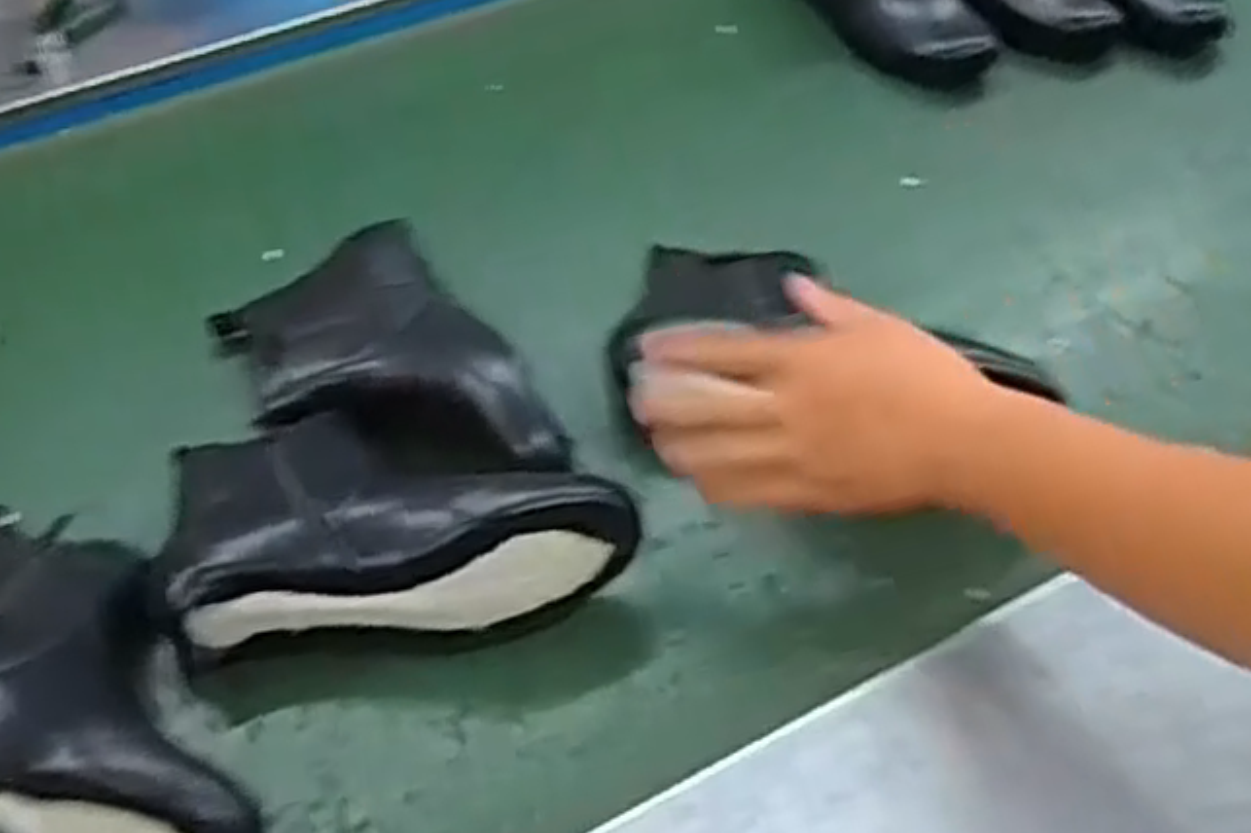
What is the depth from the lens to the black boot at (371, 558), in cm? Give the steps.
Edges: (158, 562), (636, 502)
True span parallel to the image plane: about 27.0 cm
Span in pixels = sqrt((636 - 158)^2 + (562 - 502)^2) = 482 px
Focal length: about 1230 px
Distance = focal length * true span / span in pixels = 1230 * 27.0 / 482 = 68.9 cm
